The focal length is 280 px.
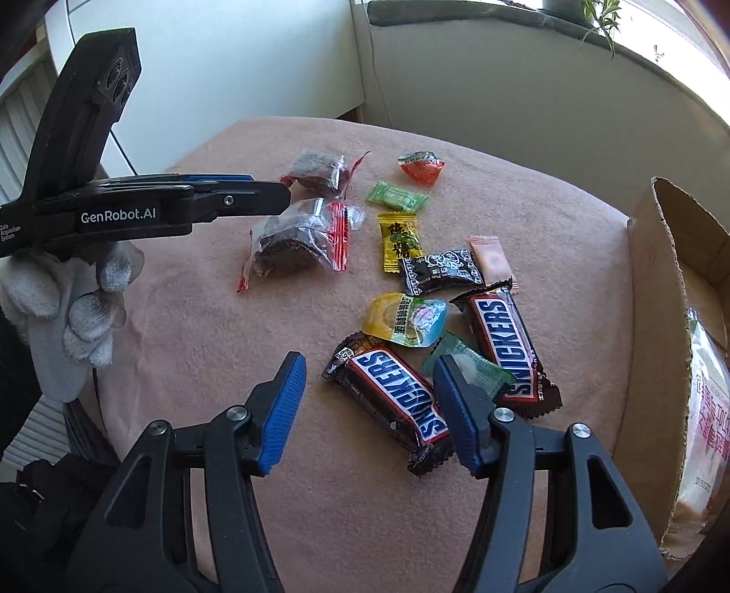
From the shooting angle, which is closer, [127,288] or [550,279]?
[550,279]

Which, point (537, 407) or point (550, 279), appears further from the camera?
point (550, 279)

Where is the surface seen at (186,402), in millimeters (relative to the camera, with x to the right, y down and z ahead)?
(-111, 71, 138)

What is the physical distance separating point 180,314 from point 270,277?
78mm

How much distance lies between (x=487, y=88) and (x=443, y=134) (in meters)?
0.186

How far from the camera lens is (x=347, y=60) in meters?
0.557

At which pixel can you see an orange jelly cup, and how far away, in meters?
[422,166], 0.218 meters

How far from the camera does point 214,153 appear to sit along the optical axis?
13.32 inches

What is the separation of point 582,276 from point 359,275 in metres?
0.157

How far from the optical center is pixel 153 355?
0.517ft

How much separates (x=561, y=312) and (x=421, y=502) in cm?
13.4

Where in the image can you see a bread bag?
(707,410)

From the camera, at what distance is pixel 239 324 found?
167mm

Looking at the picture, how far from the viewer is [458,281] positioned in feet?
0.531

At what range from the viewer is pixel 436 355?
139 millimetres

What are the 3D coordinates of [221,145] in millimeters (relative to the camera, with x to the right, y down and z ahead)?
(-224, -221, 353)

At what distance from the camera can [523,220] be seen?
0.190 meters

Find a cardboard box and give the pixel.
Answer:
(656, 319)

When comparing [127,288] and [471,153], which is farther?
[471,153]

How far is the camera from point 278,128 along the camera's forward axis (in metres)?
0.344
